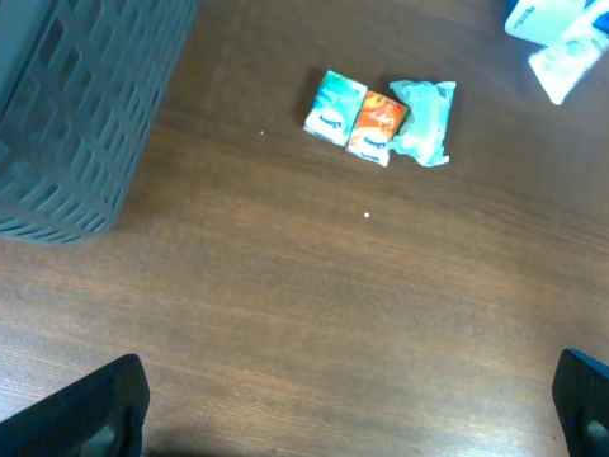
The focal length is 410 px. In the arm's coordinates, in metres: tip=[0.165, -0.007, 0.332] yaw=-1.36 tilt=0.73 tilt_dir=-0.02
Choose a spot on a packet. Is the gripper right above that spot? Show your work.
Packet: at (382, 113)
Spot straight below the gripper: (283, 343)
Error right in the picture ≈ 0.096 m
Error up in the picture ≈ 0.253 m
Picture right, in the arm's axes = (cos(yaw), sin(yaw)) = (cos(-1.36), sin(-1.36)) = (0.209, -0.978)
Picture up, in the arm's axes = (-sin(yaw), cos(yaw)) = (0.978, 0.209)
Move = error right × picture right + error up × picture up = 0.096 × (0.209, -0.978) + 0.253 × (0.978, 0.209) = (0.267, -0.041) m
Goal = tip + move = (0.165, -0.007) + (0.267, -0.041) = (0.432, -0.048) m
Distance to move = √(0.267² + (-0.041)²) = 0.270 m
Lined up (within 0.02 m)? 0.270 ≥ 0.02, so no
